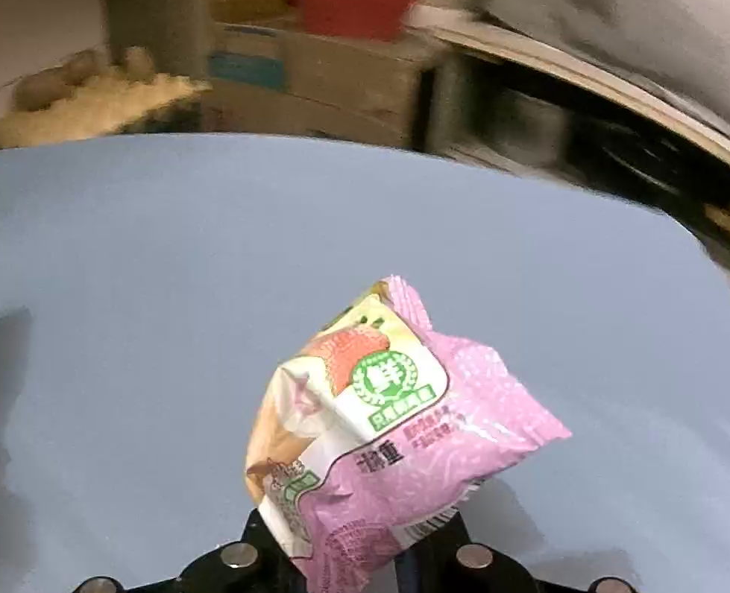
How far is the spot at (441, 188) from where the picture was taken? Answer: 31.5 cm
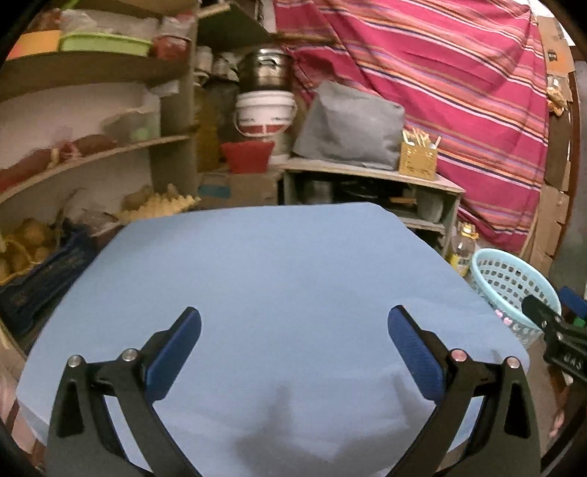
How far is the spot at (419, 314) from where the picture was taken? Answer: 25.8 cm
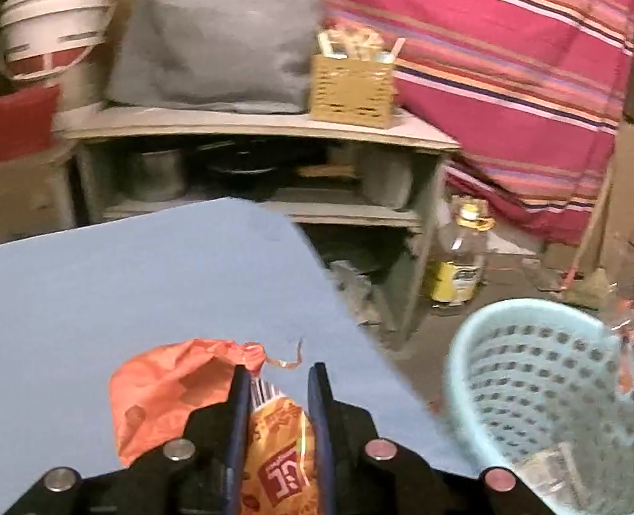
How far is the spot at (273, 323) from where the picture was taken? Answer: 32.2 cm
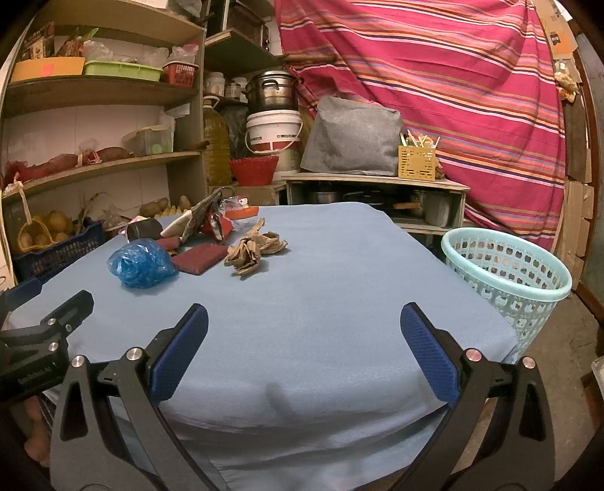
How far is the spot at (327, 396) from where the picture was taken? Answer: 13.2 cm
